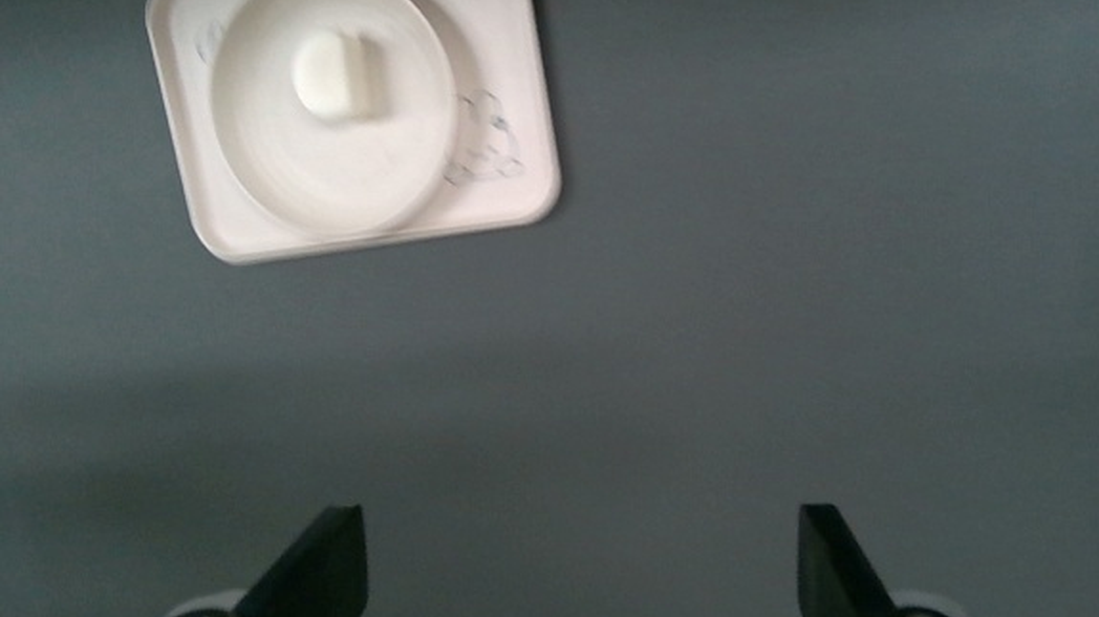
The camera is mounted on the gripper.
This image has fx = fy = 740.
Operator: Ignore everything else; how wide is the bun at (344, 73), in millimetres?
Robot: Just about 54 mm.
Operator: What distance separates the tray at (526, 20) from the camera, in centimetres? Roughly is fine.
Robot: That's 52 cm.
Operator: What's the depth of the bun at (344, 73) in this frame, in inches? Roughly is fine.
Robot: The bun at (344, 73) sits about 20 in away.
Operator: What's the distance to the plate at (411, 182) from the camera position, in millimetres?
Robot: That's 558 mm.
